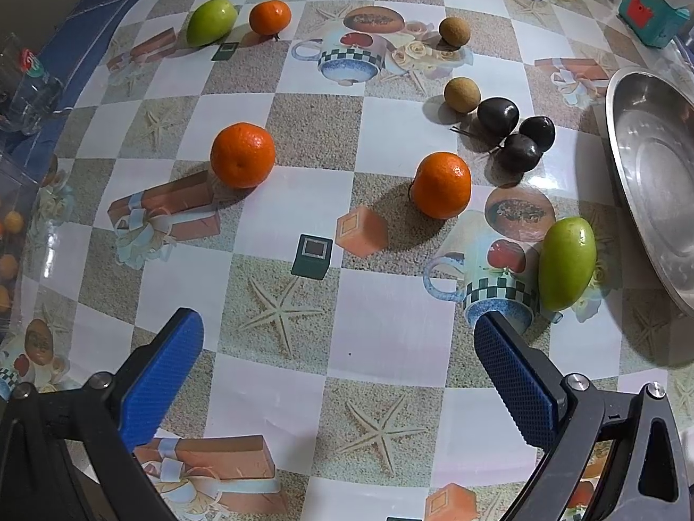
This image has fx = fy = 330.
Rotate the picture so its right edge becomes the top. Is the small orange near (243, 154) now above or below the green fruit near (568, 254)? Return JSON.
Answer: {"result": "below"}
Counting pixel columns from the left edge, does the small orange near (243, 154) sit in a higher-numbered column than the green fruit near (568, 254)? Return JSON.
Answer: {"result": "no"}
